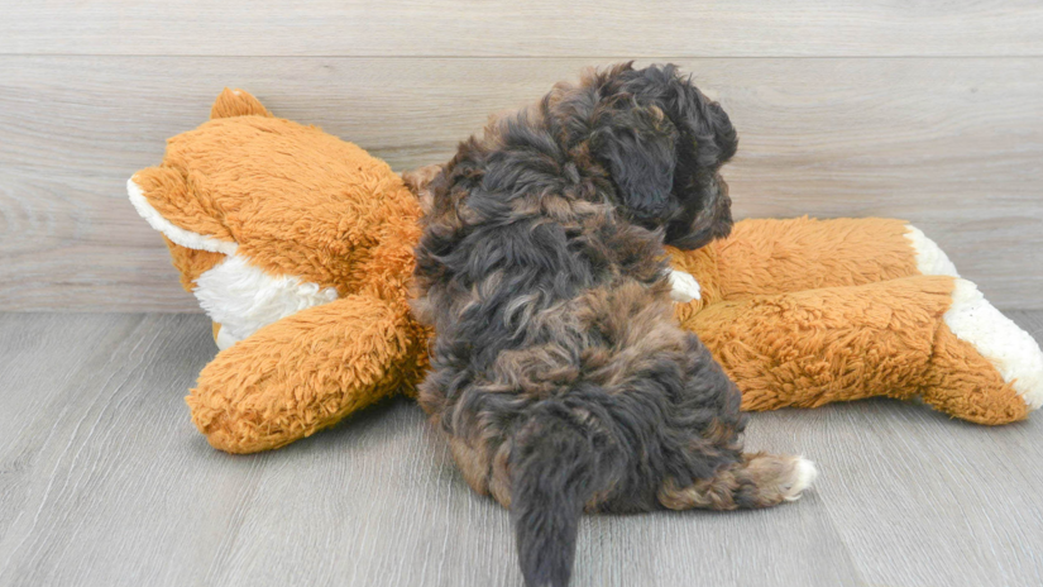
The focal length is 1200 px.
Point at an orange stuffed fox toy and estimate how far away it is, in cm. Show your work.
Location: (362, 343)
Edge pixels: (172, 254), (1038, 349)
Size in the image = √((1038 - 172)² + (349 - 254)²) = 871 px
Real size ≈ 50.0 cm
Distance = focal length · real size / size in the image = 1200 · 50.0 / 871 = 68.9 cm
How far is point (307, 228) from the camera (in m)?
0.686
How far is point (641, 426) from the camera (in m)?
0.570
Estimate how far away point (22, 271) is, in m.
0.850
